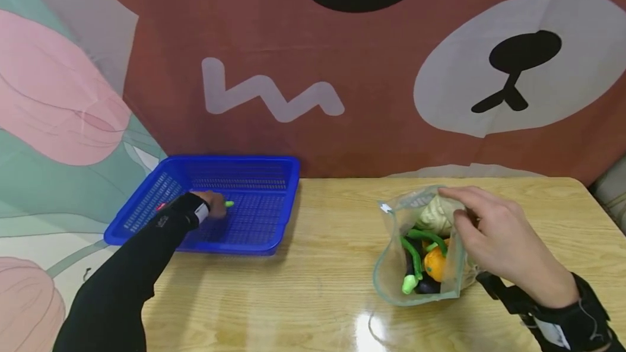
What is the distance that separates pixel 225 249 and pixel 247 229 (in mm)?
103

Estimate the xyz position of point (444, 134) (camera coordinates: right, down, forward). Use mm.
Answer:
(276, -96, 571)

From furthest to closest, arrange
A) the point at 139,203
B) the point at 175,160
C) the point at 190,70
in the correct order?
the point at 175,160 → the point at 139,203 → the point at 190,70

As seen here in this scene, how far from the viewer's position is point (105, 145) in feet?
1.859

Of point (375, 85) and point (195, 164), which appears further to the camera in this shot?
point (195, 164)

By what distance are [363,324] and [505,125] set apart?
500 millimetres

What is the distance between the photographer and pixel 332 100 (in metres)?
0.524

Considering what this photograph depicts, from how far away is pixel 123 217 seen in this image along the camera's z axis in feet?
1.961

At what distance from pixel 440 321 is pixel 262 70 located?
1.866ft

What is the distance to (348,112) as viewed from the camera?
545 millimetres

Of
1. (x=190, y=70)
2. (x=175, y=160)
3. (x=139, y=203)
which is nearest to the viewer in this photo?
(x=190, y=70)

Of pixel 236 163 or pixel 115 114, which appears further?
pixel 236 163

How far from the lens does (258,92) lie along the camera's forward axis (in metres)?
0.544

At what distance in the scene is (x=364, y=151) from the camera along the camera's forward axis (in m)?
0.635

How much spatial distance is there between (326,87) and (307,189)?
311mm

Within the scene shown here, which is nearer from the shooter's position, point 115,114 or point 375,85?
point 375,85

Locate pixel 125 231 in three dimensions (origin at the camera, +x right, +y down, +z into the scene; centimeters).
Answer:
(-37.3, 12.3, 58.3)

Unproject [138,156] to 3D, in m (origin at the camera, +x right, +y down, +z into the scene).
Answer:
(-0.387, -0.049, 0.645)

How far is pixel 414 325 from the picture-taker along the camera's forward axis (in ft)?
1.526

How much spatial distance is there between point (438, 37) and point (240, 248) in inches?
20.45

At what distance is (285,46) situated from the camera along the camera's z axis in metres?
0.448

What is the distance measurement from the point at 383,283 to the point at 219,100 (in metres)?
0.486

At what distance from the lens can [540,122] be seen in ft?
1.730
